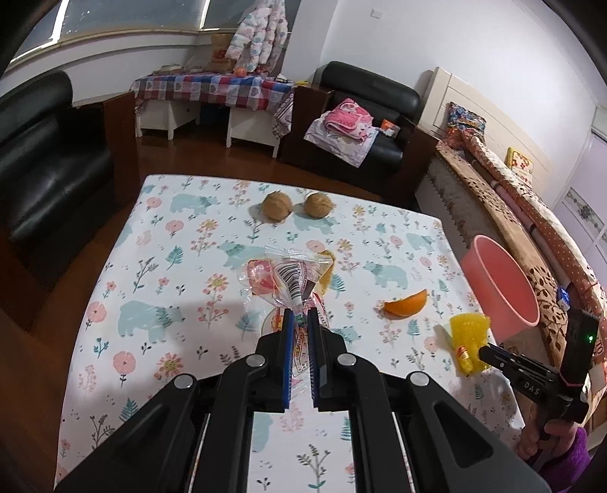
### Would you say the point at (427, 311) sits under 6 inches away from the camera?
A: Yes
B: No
B

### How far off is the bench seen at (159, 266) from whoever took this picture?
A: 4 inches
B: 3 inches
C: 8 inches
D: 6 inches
C

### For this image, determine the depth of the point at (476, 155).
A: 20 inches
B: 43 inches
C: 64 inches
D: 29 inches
B

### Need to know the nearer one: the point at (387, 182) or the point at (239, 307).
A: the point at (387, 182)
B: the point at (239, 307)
B

